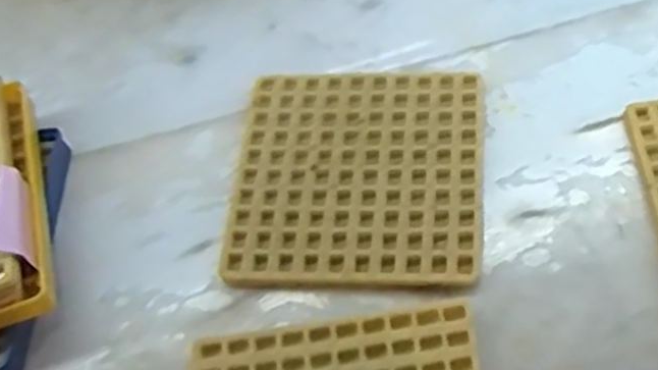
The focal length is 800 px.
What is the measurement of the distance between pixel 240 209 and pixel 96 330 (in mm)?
180

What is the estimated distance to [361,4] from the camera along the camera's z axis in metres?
1.005

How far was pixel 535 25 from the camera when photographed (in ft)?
3.057

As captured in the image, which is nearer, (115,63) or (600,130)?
(600,130)

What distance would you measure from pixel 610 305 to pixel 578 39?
1.108 feet

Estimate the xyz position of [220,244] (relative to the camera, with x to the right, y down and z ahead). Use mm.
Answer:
(-108, 60, 843)

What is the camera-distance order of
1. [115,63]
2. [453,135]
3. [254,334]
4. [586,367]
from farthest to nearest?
[115,63], [453,135], [254,334], [586,367]

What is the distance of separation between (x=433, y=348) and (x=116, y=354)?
307mm

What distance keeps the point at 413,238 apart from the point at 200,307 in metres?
0.220

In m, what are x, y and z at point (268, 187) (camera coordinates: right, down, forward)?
(-0.061, 0.002, 0.857)

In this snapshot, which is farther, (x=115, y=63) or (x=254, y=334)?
(x=115, y=63)

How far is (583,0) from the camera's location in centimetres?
94.0

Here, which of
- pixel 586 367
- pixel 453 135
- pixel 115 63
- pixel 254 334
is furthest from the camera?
pixel 115 63

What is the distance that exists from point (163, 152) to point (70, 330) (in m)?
0.220

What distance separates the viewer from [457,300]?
74.8 centimetres

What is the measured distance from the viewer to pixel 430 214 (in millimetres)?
804

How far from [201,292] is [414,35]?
15.21 inches

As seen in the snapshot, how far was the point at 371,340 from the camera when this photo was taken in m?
0.744

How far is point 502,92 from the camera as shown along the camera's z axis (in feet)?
2.927

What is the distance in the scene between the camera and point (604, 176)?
80.1cm

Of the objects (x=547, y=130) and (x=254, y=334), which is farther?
(x=547, y=130)

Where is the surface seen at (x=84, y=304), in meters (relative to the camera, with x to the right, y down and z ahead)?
(-0.239, 0.118, 0.842)

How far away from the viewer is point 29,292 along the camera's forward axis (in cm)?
78.2
